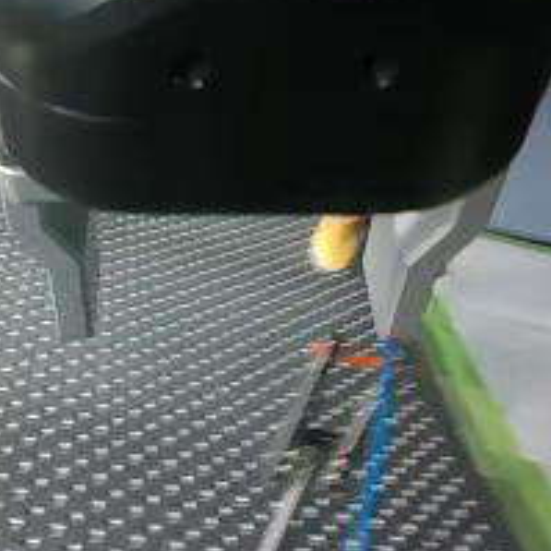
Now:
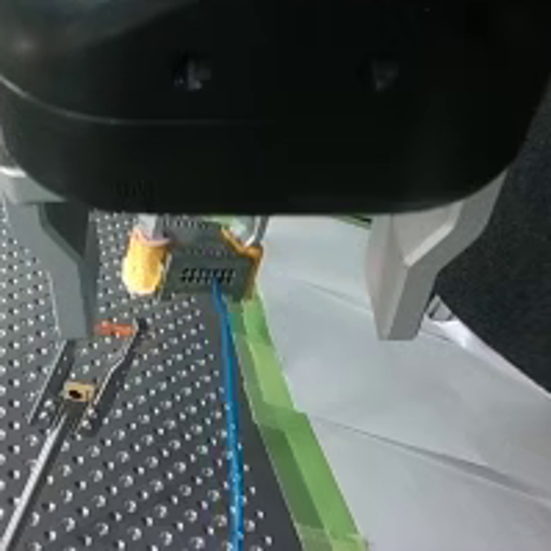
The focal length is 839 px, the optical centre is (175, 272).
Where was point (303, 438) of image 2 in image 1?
[539, 491]
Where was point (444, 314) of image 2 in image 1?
out of view
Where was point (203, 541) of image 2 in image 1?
out of view
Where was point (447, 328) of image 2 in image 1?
out of view
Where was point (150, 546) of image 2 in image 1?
out of view
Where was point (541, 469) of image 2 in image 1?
out of view
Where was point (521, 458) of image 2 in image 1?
out of view
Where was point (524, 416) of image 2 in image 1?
out of view
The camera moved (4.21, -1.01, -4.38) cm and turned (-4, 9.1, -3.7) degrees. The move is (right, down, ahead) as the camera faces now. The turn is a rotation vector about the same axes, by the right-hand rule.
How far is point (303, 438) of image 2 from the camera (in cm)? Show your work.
Match in image 1: (539, 491)
Lens distortion: small
Corrected for the turn = (539, 491) rotated by (4, -9.1, 3.7) degrees = (374, 437)
Shift in x = 374 - 303 = 71 px
Pixels from centre = 374 - 175 = 199 px
Depth = (focal length * move right - pixels from centre * move ahead) / shift = (839 * 4.21 - 199 * (-4.38)) / 71 = (3532.19 - (-871.62)) / 71 = 4403.81 / 71 = 62.0 cm
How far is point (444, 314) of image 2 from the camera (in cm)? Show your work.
Match in image 1: out of view, so can't triangulate
Estimated depth ~ 99.7 cm
